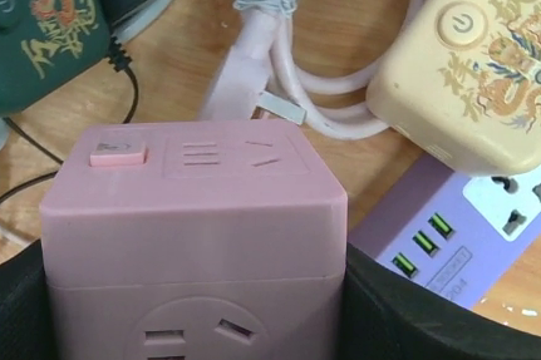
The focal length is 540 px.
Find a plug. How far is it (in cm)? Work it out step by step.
Location: (193, 210)
Endpoints: (49, 291), (342, 278)
Span in the image = sqrt((342 - 49)^2 + (291 - 278)^2) = 293 px
Actual span ≈ 5.5 cm
Distance = focal length * actual span / span in the image = 540 * 5.5 / 293 = 10.1 cm
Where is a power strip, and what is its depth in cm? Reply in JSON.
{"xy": [452, 223], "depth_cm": 21.9}
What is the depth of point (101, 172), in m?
0.110
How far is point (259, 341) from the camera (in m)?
0.104
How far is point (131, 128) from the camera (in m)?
0.136
